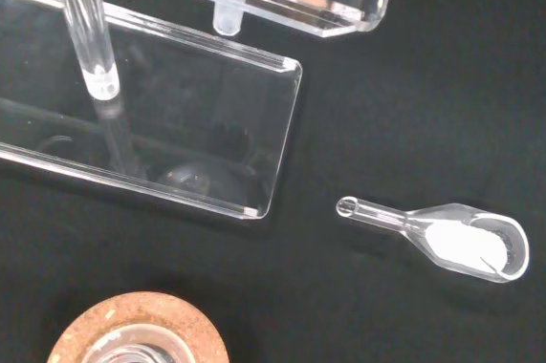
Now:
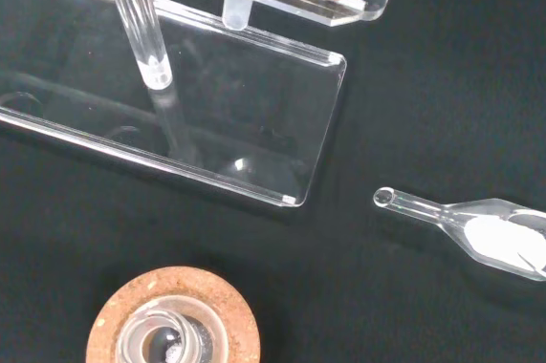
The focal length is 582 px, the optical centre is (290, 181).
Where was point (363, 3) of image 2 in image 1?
[360, 13]
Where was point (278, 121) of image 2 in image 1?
[235, 131]
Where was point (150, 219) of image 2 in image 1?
[102, 240]
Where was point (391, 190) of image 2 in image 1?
[354, 199]
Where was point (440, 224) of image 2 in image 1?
[403, 232]
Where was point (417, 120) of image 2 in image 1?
[374, 126]
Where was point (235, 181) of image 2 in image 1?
[193, 194]
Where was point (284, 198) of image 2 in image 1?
[245, 210]
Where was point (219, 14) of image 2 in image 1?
[166, 19]
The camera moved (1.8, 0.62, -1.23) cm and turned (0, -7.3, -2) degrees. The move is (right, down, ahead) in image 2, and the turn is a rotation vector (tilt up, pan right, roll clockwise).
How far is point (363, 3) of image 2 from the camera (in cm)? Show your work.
Same point in image 1: (360, 13)
Lens distortion: small
Without the rotation = (360, 13) rotated by (0, 7.3, 2) degrees = (443, 13)
Disparity in x = 443 - 363 = 80 px
Pixels from centre = 443 - 290 = 153 px
Depth = (focal length × move right - pixels from centre × move ahead) / disparity = (582 × 1.8 - 153 × (-1.23)) / 80 = (1047.6 - (-188.19)) / 80 = 1235.79 / 80 = 15.4 cm
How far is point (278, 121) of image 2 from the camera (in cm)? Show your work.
Same point in image 1: (235, 131)
Lens distortion: small
Without the rotation = (235, 131) rotated by (0, 7.3, 2) degrees = (311, 131)
Disparity in x = 311 - 278 = 33 px
Pixels from centre = 311 - 290 = 21 px
Depth = (focal length × move right - pixels from centre × move ahead) / disparity = (582 × 1.8 - 21 × (-1.23)) / 33 = (1047.6 - (-25.83)) / 33 = 1073.43 / 33 = 32.5 cm
